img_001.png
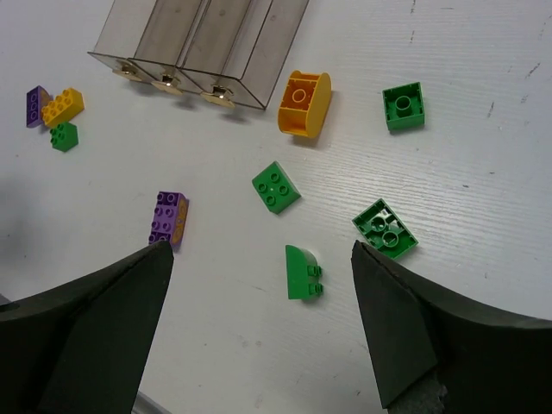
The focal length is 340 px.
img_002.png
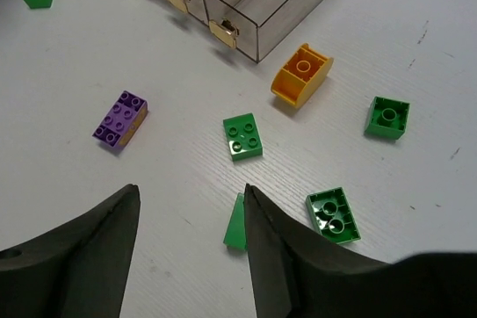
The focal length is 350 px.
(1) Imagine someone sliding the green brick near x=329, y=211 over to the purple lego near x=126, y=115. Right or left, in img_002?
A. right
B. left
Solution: B
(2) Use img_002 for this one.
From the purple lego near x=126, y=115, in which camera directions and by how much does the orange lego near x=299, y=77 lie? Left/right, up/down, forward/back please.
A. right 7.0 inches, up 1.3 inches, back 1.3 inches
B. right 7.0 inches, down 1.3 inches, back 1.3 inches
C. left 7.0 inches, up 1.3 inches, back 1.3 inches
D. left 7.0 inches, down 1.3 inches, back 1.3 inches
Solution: A
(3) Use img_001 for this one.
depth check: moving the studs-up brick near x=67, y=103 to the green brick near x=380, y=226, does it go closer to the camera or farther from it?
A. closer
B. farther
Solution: A
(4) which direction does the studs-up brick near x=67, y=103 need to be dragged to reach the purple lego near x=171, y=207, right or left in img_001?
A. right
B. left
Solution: A
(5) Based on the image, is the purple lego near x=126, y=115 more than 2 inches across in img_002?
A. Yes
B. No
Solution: B
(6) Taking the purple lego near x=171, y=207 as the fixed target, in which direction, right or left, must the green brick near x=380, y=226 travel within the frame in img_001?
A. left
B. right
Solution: A
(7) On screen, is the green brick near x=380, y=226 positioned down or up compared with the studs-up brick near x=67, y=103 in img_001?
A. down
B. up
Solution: A
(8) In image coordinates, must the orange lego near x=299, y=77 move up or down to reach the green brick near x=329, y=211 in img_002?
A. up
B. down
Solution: B
